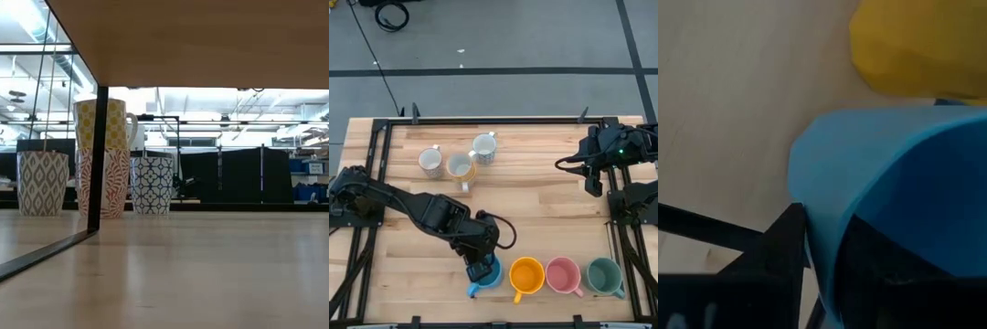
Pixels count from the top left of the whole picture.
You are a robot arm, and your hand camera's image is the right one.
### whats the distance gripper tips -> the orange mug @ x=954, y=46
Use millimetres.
90 millimetres

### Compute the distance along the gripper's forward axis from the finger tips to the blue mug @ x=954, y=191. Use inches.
1.1 inches

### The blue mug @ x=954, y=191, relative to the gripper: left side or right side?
right

